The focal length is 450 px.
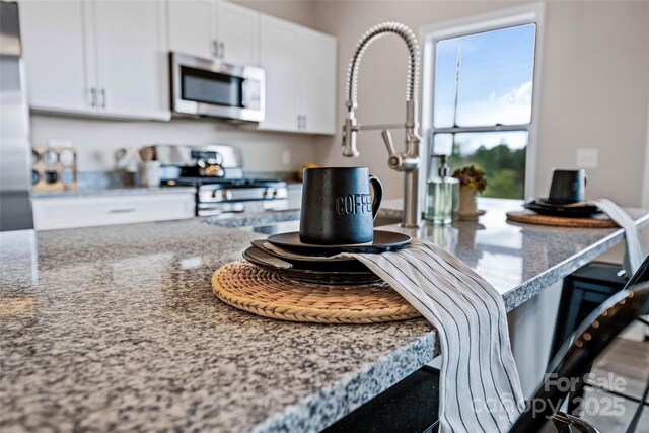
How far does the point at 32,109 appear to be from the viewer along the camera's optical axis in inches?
107

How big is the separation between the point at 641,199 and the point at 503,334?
9.50 feet

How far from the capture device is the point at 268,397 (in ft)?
1.07

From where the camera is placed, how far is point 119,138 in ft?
11.0

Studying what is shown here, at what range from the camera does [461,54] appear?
147 inches

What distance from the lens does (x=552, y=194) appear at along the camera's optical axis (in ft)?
5.02

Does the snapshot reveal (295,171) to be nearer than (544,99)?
No

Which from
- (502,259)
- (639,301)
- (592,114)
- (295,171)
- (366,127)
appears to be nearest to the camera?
(639,301)

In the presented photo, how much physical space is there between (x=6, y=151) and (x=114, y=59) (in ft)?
3.13

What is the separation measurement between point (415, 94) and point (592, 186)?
91.5 inches

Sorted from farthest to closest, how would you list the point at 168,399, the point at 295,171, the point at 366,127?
1. the point at 295,171
2. the point at 366,127
3. the point at 168,399

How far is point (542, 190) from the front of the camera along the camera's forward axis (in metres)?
3.24

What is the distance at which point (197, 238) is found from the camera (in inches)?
41.6

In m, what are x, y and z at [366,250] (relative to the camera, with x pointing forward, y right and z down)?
(0.60, 0.06, 0.05)

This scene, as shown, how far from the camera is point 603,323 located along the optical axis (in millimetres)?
465

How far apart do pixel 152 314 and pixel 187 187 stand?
8.97 ft

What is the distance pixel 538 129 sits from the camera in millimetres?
3232

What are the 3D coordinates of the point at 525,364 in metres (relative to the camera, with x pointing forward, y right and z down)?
(1.40, 0.63, 0.46)

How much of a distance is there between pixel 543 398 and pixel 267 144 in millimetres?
4044

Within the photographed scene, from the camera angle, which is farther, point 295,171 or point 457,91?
point 295,171

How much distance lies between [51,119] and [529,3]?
3.44 metres

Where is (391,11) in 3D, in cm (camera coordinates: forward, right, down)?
(402, 61, -184)
